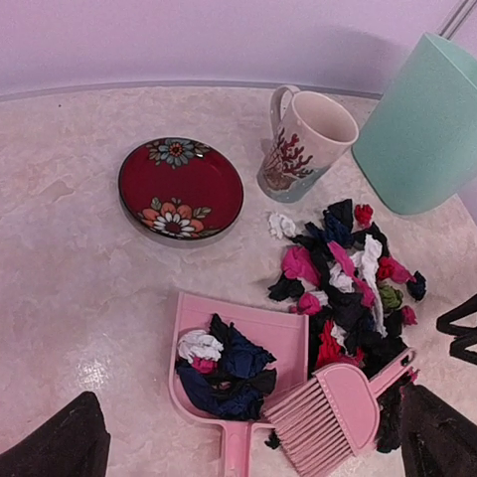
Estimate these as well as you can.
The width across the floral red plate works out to 156 millimeters.
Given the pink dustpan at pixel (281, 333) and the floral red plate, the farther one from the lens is the floral red plate.
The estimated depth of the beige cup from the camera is 433 millimeters.
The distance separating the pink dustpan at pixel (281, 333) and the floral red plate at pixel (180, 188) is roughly 217 millimeters.
